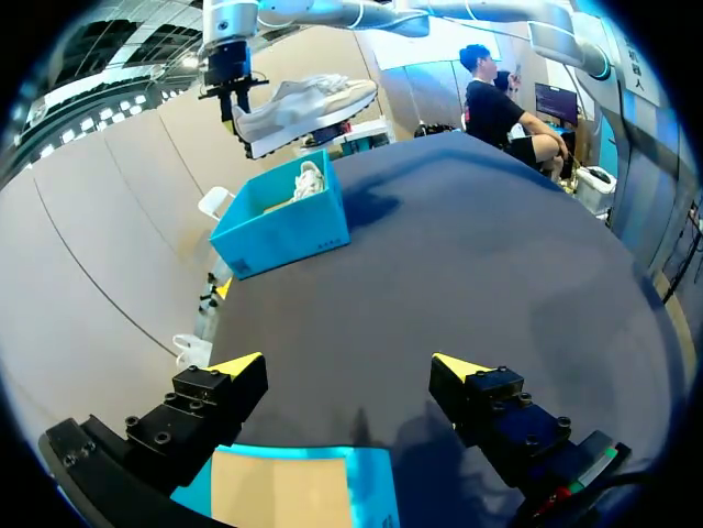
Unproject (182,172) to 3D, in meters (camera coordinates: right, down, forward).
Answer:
(-1.697, -0.994, 1.768)

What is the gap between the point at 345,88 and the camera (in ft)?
1.11

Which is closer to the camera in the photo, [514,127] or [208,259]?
[514,127]

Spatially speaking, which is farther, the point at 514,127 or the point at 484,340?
the point at 514,127

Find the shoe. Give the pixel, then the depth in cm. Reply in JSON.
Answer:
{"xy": [308, 105], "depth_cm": 33.0}

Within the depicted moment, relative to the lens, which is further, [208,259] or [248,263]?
[208,259]

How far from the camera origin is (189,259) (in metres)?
1.76

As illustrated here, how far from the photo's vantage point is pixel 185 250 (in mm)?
1720

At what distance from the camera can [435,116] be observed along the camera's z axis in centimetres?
174.8

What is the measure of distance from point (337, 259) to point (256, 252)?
7.39 inches

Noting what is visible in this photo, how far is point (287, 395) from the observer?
31.0cm

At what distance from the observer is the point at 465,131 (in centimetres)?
125.4

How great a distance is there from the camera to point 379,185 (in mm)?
680

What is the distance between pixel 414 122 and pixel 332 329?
2.21m

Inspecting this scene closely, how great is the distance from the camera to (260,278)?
0.53 metres

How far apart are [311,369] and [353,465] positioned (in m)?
0.17

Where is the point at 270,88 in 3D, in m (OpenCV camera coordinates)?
(-0.815, -1.880, 1.769)

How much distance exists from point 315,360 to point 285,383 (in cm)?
6.4
